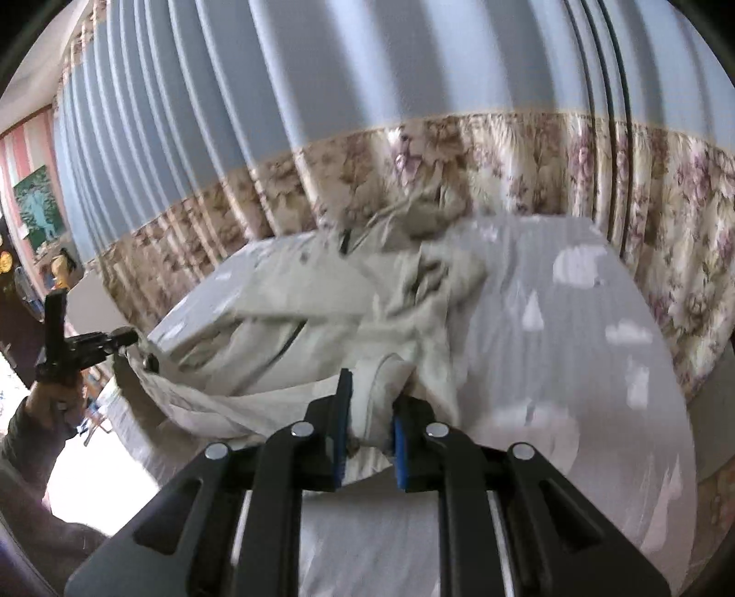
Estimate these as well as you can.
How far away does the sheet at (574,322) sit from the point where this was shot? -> Approximately 0.296 metres.
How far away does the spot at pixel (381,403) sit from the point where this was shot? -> Approximately 0.096 metres.
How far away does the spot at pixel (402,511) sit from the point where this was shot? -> Approximately 0.194 metres.
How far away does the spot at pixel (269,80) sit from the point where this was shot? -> Approximately 0.583 metres.
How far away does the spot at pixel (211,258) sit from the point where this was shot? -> Approximately 1.017 metres.
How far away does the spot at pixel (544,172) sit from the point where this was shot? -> Approximately 0.572 metres.
